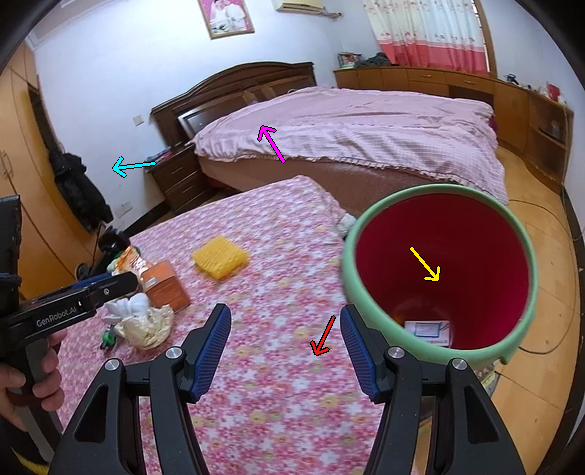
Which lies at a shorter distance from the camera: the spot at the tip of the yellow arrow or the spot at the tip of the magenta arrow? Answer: the spot at the tip of the yellow arrow
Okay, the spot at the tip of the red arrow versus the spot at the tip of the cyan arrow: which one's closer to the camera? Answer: the spot at the tip of the red arrow
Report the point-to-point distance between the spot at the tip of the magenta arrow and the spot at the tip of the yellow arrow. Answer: 1.287 m
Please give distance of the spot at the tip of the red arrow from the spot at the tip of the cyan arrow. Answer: 2.150 m
